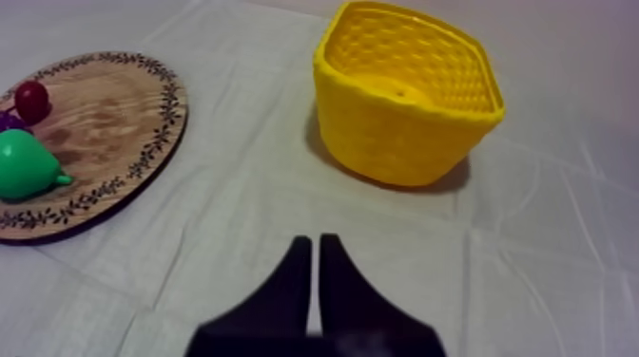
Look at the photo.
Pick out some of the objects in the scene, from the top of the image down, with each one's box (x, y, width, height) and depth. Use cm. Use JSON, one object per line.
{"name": "white tablecloth", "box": [0, 0, 639, 357], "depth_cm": 33.9}
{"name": "yellow plastic basket", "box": [314, 2, 190, 184], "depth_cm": 46.4}
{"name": "round wooden board", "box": [0, 52, 187, 192], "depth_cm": 35.1}
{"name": "red toy cherry", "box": [14, 81, 37, 44], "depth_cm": 31.6}
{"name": "green toy pear", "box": [0, 129, 72, 70], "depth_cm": 24.9}

